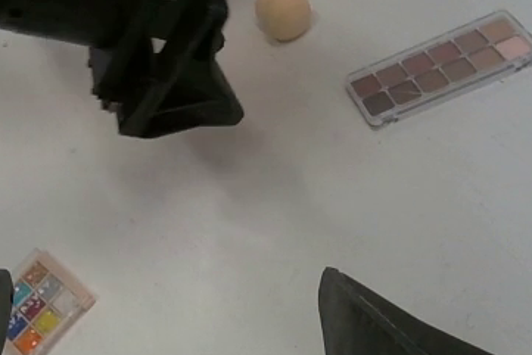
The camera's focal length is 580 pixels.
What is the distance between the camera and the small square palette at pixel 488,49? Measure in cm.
Maybe 42.5 cm.
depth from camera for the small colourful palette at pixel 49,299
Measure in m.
I'd say 0.432 m.
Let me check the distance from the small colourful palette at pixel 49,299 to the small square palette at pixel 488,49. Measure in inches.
Around 14.8 in, point to point.
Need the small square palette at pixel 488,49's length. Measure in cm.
Best guess, 13.5 cm.
